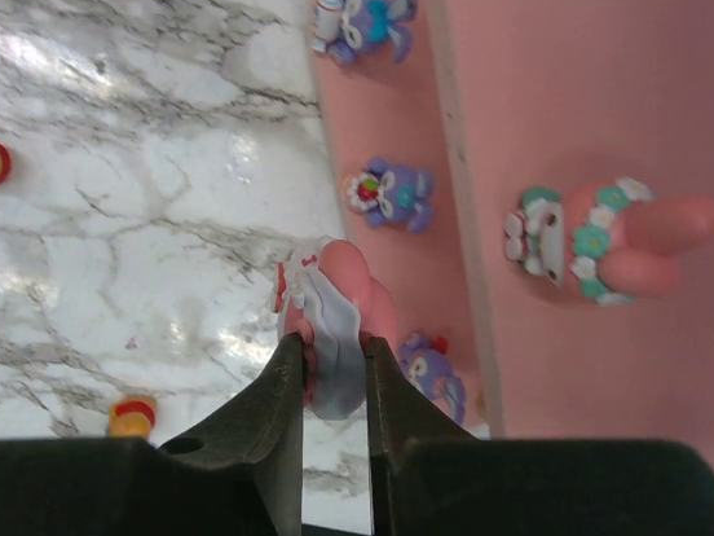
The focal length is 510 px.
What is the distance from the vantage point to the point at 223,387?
1.257ft

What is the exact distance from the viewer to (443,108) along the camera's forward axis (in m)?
0.205

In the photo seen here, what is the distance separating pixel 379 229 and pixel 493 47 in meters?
0.189

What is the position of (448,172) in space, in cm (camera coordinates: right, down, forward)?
(6.8, -7.0, 37.8)

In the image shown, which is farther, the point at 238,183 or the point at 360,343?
the point at 238,183

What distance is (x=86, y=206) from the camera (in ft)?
1.087

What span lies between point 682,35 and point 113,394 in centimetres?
39.0

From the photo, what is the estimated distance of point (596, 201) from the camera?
0.164 meters

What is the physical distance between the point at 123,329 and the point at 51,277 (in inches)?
2.23

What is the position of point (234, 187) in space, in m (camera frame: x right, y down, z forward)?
(-0.086, -0.057, 0.360)

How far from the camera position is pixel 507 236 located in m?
0.209

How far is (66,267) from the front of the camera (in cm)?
33.4

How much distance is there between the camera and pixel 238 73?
34.7 centimetres

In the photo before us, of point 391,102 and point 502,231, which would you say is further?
point 391,102

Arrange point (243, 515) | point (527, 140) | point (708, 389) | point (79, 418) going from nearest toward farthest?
1. point (243, 515)
2. point (527, 140)
3. point (708, 389)
4. point (79, 418)

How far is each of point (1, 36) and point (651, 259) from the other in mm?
360

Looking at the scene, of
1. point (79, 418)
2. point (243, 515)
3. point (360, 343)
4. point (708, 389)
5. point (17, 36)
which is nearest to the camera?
point (243, 515)

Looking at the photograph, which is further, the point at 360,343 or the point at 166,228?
the point at 166,228

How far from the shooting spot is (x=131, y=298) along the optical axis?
0.351 meters

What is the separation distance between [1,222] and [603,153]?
344mm

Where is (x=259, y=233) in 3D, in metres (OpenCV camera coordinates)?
(-0.071, -0.025, 0.371)

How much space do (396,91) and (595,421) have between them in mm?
242

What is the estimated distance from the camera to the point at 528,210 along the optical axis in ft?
0.647
